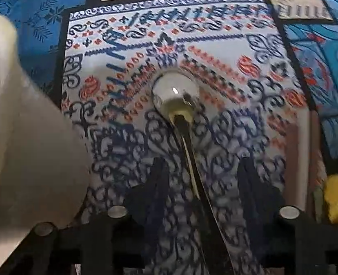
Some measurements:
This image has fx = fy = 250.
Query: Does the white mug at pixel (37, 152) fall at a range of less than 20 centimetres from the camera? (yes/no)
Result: yes
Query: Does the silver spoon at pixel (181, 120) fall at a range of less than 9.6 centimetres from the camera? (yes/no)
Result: no
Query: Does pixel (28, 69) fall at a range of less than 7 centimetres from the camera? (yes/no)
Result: no
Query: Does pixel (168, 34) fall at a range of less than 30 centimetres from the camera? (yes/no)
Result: yes
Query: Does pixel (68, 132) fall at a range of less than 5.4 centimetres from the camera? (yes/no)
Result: no
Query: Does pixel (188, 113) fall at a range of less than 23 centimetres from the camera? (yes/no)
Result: yes
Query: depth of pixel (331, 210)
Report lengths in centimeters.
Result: 12.6 centimetres
